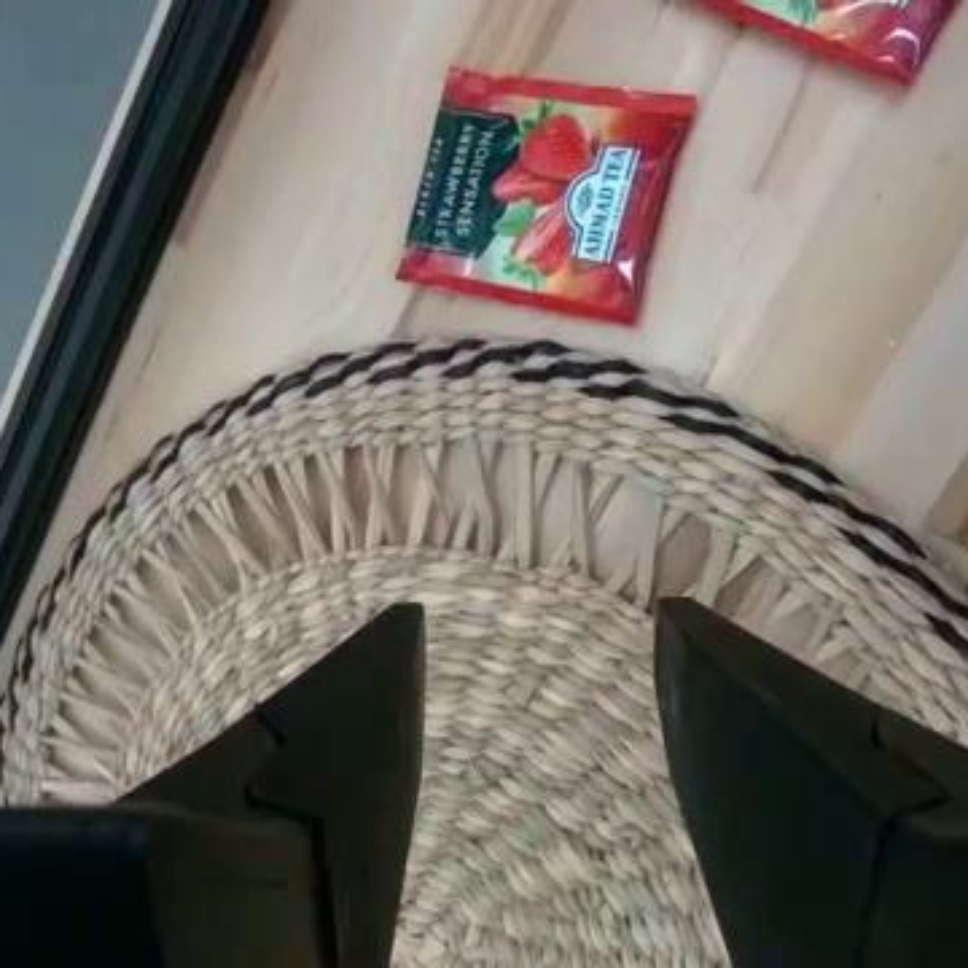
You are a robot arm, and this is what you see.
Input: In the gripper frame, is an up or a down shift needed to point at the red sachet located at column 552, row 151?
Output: Up.
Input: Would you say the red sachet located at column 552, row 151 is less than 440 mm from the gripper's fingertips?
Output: Yes.
